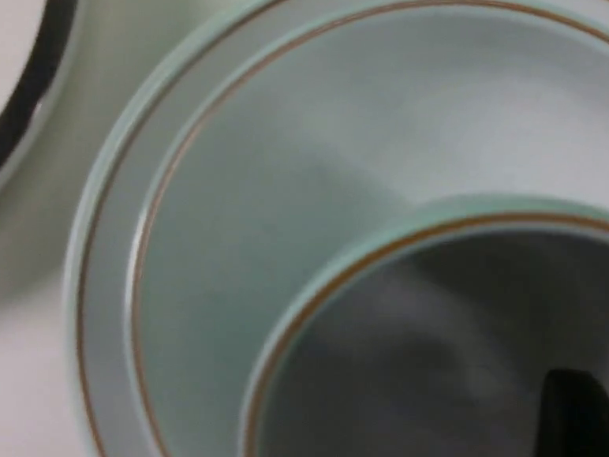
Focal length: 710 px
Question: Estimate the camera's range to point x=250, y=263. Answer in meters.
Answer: 0.18

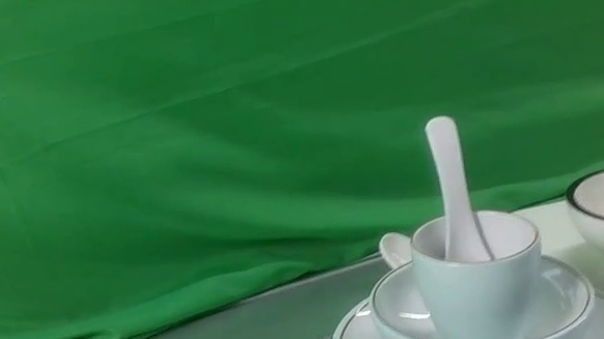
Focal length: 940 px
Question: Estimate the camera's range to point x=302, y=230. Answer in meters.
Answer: 0.72

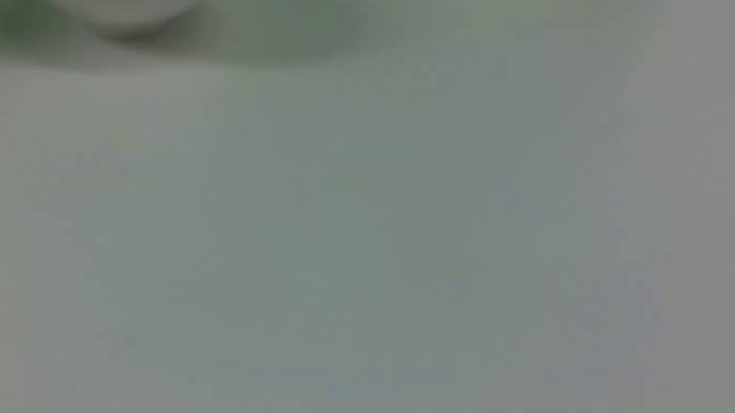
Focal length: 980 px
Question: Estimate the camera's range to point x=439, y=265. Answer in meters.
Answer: 0.37

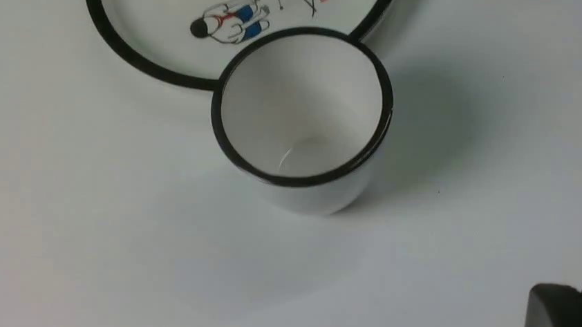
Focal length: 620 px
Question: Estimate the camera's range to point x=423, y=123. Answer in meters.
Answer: 0.34

